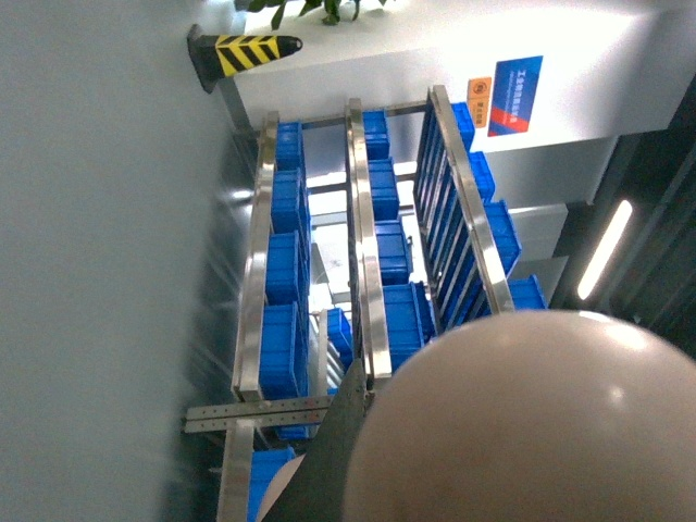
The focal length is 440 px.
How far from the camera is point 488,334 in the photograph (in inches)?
3.29

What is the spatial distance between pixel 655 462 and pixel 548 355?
21 mm

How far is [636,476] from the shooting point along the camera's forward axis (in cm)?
6.3

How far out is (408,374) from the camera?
0.085m

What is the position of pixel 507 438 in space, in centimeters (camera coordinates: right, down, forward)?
(2.3, 2.7, 6.9)

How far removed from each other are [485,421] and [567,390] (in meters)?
0.014

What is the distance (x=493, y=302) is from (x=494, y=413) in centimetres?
186.8

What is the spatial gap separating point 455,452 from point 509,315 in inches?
1.17

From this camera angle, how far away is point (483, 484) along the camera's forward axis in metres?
0.066

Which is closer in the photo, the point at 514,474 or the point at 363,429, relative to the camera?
the point at 514,474

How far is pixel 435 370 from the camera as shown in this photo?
8.2 centimetres

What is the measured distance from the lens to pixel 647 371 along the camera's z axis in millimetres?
72

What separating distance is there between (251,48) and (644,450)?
290.9 cm

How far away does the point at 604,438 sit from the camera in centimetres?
6.6

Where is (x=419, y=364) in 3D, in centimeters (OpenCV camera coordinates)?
(1.2, 1.9, 8.6)

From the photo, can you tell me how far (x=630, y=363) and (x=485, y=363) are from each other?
2.4cm

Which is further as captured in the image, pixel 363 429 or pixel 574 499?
pixel 363 429

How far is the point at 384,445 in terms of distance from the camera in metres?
0.079

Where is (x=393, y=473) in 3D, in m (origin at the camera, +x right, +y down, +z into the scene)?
(0.006, 0.035, 0.074)

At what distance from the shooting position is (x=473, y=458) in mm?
69
